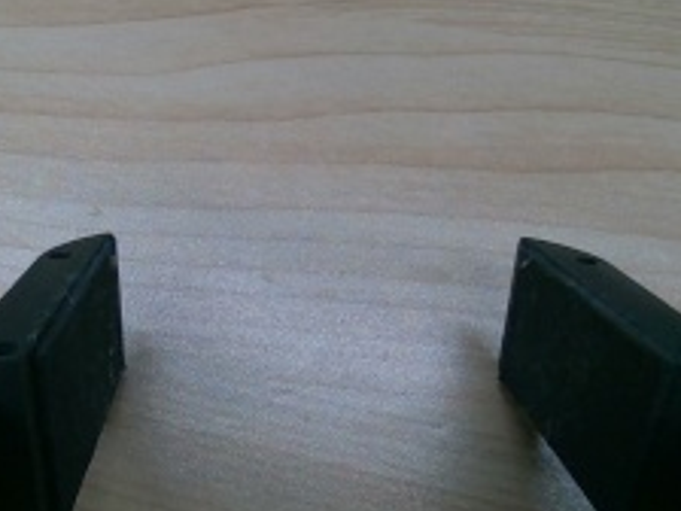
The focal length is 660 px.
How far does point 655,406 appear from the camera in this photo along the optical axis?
68mm

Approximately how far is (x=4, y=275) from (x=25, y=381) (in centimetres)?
5.6

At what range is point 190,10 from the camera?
0.466 feet

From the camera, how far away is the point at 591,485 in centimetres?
7.7

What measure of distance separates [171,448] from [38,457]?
3.7cm

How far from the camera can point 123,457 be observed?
0.095 meters

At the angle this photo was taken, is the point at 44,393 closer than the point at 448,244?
Yes

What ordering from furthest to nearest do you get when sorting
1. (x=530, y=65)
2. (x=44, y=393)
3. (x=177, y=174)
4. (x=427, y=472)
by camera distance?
(x=530, y=65) > (x=177, y=174) > (x=427, y=472) > (x=44, y=393)

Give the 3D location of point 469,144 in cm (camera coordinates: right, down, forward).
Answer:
(2.4, -2.1, 13.1)

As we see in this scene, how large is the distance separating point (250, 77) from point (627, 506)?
10.0 cm

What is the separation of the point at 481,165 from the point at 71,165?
7.7 centimetres

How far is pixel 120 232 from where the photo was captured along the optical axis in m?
0.114

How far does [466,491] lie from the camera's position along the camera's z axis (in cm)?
10.0

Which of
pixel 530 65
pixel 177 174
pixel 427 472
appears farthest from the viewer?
pixel 530 65

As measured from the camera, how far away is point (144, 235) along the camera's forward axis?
4.47 inches

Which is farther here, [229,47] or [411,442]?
[229,47]

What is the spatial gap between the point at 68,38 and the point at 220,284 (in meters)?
0.068

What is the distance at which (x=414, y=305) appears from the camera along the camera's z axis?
0.113m

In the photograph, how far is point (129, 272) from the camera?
4.33 inches

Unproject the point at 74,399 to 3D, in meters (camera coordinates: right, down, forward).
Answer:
(-0.029, 0.016, 0.069)

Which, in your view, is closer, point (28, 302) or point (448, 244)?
point (28, 302)

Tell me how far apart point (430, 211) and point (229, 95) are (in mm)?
46

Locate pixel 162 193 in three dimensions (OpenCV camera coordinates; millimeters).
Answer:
(-33, -11, 118)
